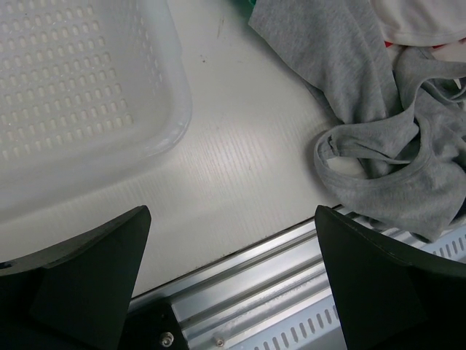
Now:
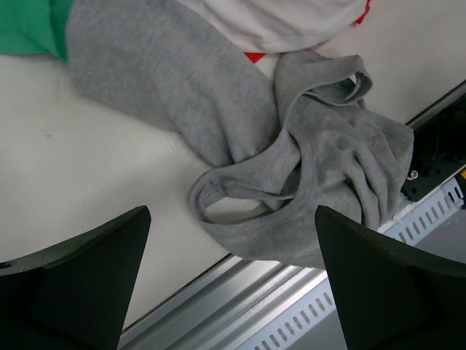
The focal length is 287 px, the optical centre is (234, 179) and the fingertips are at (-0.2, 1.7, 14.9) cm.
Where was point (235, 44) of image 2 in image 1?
[379, 26]
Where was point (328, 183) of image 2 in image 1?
[443, 156]
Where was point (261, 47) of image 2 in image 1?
[393, 36]
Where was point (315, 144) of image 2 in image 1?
[433, 123]
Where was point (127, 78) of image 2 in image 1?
[299, 24]
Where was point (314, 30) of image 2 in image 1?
[447, 30]
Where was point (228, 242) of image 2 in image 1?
[340, 193]
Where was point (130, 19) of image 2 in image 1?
out of view
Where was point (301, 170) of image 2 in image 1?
[420, 140]
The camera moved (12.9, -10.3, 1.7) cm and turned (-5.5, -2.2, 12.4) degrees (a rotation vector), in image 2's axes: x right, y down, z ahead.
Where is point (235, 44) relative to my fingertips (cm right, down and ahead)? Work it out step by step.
Same point in image 1: (379, 26)
Lens distortion: small
Without the rotation = (379, 26) rotated by (5.5, 2.2, -12.4) degrees = (360, -47)
Parallax in x = 360 - 235 = 125 px
Pixels from centre = 360 - 234 = 126 px
Depth = (focal length * move right - pixels from centre * move ahead) / parallax = (287 * 12.9 - 126 * 1.7) / 125 = (3702.3 - 214.2) / 125 = 3488.1 / 125 = 27.9 cm
Right of the camera ~ 0.1 cm
Down from the camera ~ -13.3 cm
From the fingertips = (right, down, depth) - fingertips = (0.1, -13.3, 27.9) - (-0.2, 1.7, 14.9) = (0.3, -15.0, 13.0) cm
Is that point where the fingertips would close? no
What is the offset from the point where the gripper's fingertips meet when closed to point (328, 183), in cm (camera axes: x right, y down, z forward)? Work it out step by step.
Same point in image 1: (443, 156)
Lens distortion: small
Without the rotation = (443, 156) rotated by (5.5, 2.2, -12.4) degrees = (451, 79)
Parallax in x = 451 - 328 = 123 px
Pixels from centre = 451 - 234 = 217 px
Depth = (focal length * move right - pixels from centre * move ahead) / parallax = (287 * 12.9 - 217 * 1.7) / 123 = (3702.3 - 368.9) / 123 = 3333.4 / 123 = 27.1 cm
Right of the camera = (x - centre x) * depth / focal length = (328 - 234) * 27.1 / 287 = 8.9 cm
Down from the camera = (y - centre y) * depth / focal length = (183 - 179) * 27.1 / 287 = 0.4 cm
From the fingertips = (right, down, depth) - fingertips = (8.9, 0.4, 27.1) - (-0.2, 1.7, 14.9) = (9.1, -1.3, 12.2) cm
Is that point where the fingertips would close? no
